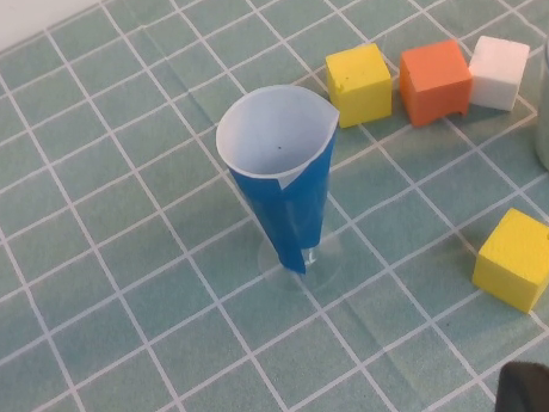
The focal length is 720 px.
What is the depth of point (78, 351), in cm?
42.7
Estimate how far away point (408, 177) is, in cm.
46.0
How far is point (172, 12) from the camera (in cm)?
56.6
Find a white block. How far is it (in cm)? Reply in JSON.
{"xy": [499, 71], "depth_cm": 45.8}
